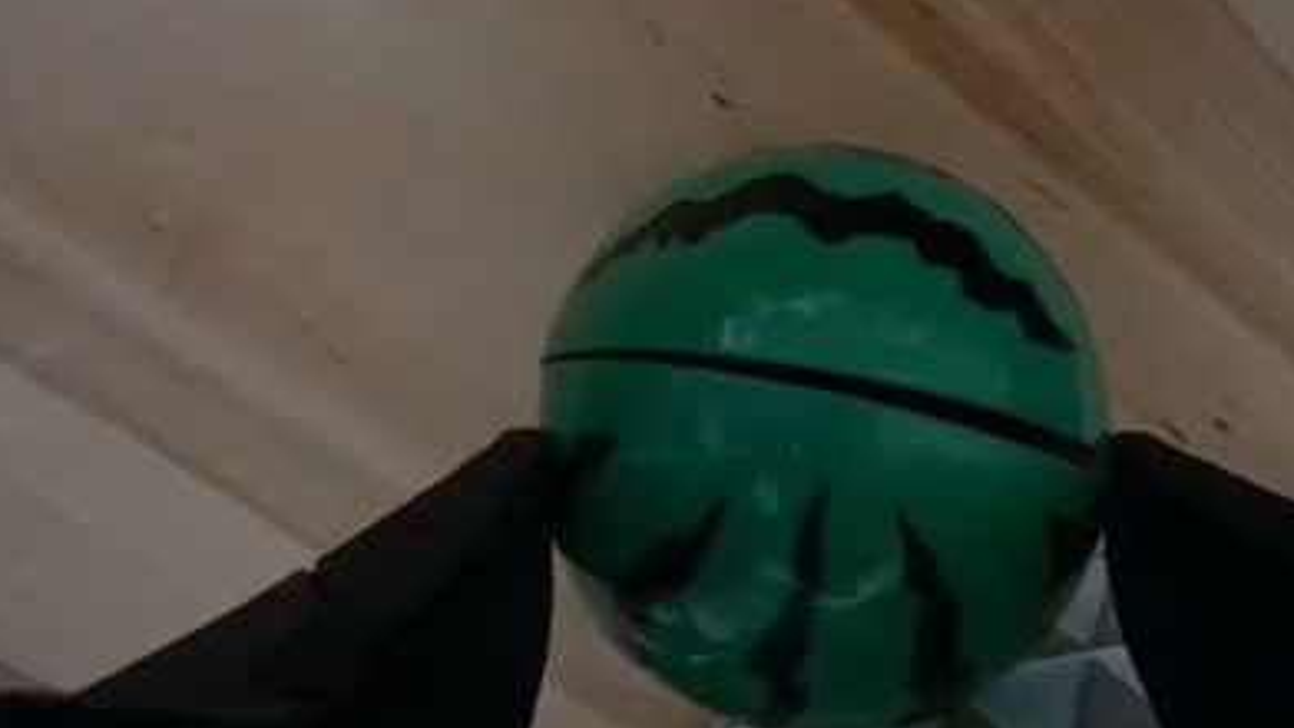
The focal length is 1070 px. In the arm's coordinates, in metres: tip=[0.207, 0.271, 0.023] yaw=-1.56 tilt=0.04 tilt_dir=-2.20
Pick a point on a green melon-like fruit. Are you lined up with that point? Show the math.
Green melon-like fruit: at (825, 448)
Spot straight below the gripper: (831, 494)
Gap right in the picture ≈ -0.003 m
Gap up in the picture ≈ 0.012 m
Picture right, in the arm's axes = (cos(yaw), sin(yaw)) = (cos(-1.56), sin(-1.56)) = (0.011, -1.000)
Picture up, in the arm's axes = (-sin(yaw), cos(yaw)) = (1.000, 0.011)
Move = gap right × picture right + gap up × picture up = -0.003 × (0.011, -1.000) + 0.012 × (1.000, 0.011) = (0.012, 0.003) m
New position = tip + move = (0.207, 0.271) + (0.012, 0.003) = (0.219, 0.274) m
Distance to move = √(0.012² + 0.003²) = 0.012 m
Lined up (within 0.02 m)? 0.012 < 0.02, so yes
